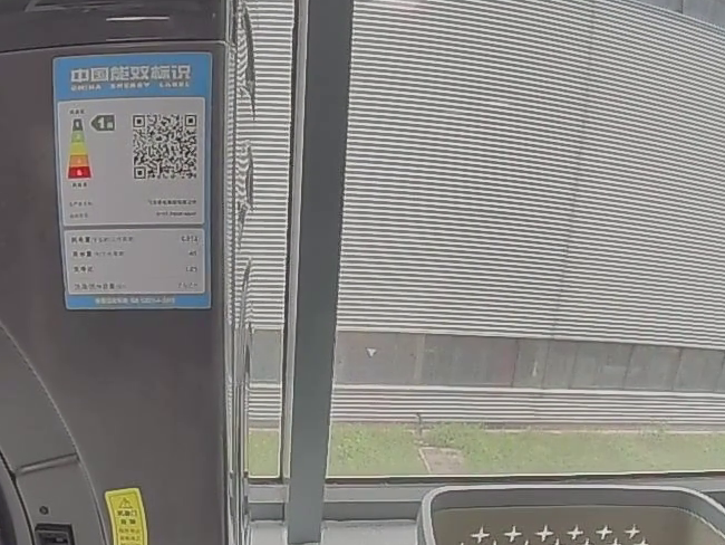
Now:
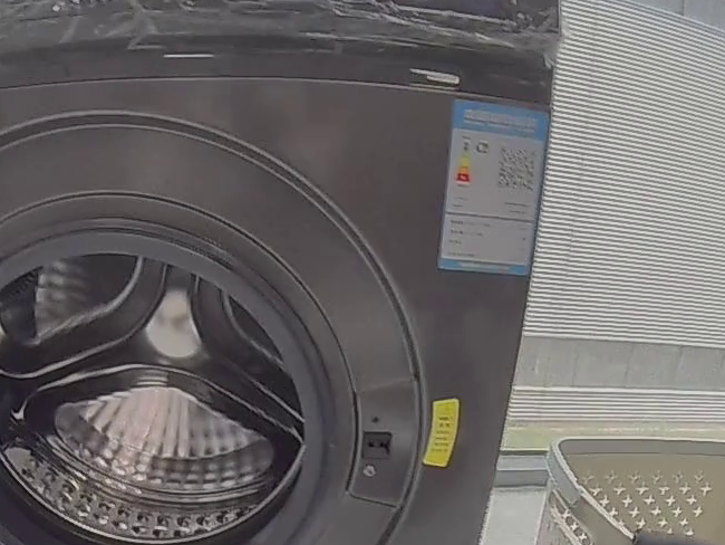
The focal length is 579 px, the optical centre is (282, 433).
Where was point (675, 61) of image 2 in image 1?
[630, 32]
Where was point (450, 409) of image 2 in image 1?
[130, 500]
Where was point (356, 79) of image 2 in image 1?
out of view
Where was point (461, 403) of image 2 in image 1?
[145, 493]
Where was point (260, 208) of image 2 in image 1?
out of view
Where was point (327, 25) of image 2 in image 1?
out of view
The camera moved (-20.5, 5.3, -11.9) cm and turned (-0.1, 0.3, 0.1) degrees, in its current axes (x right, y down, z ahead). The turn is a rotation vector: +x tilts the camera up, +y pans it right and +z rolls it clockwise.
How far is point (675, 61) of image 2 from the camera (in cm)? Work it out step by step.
Match in image 1: (630, 32)
Lens distortion: too large to triangulate
Depth ≈ 96.2 cm
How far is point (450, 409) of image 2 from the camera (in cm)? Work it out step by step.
Match in image 1: (130, 500)
Lens distortion: small
Without the rotation = (130, 500) rotated by (0.1, -0.3, -0.1) degrees = (127, 499)
Shift in x = 127 − 450 = -323 px
Pixels from centre = 127 − 282 = -155 px
Depth = (focal length × move right − pixels from centre × move ahead) ÷ shift = (579 × (-20.5) − (-155) × (-11.9)) ÷ (-323) = (-11869.5 − 1844.5) ÷ (-323) = -13714 ÷ (-323) = 42.5 cm
